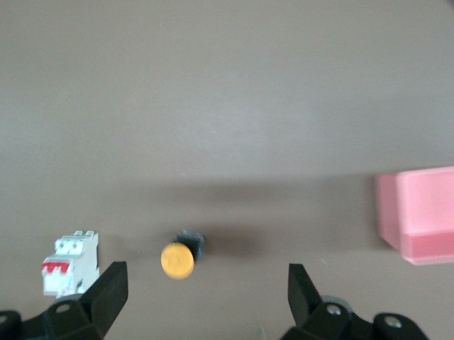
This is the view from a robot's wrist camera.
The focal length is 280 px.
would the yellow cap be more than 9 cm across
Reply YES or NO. NO
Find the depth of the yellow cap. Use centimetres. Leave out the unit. 31.7
